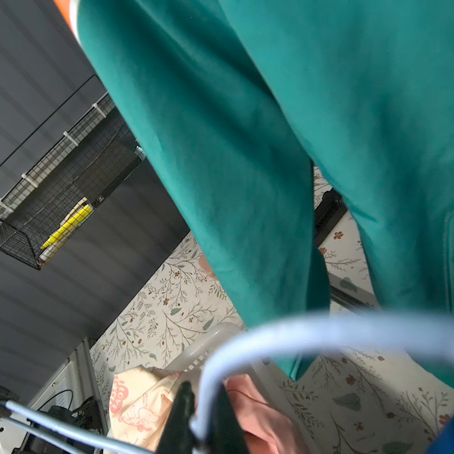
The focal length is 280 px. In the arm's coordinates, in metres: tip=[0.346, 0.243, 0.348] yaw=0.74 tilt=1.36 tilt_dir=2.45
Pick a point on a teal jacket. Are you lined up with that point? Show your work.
Teal jacket: pixel (444, 103)
Spot straight below the gripper: below the image
Offset right in the image: about 0.108 m
Offset up in the image: about 0.064 m
Image right, in the arm's axes = (cos(yaw), sin(yaw)) = (cos(0.74), sin(0.74)) = (0.738, 0.674)
Image up, in the arm's axes = (-sin(yaw), cos(yaw)) = (-0.674, 0.738)
Move = offset right * image right + offset up * image up = 0.108 * (0.738, 0.674) + 0.064 * (-0.674, 0.738) = (0.037, 0.120) m
Goal = tip + move = (0.346, 0.243) + (0.037, 0.120) = (0.383, 0.363) m
Distance to move = sqrt(0.037^2 + 0.120^2) = 0.126 m
Lined up (within 0.02 m)? 0.126 >= 0.02, so no
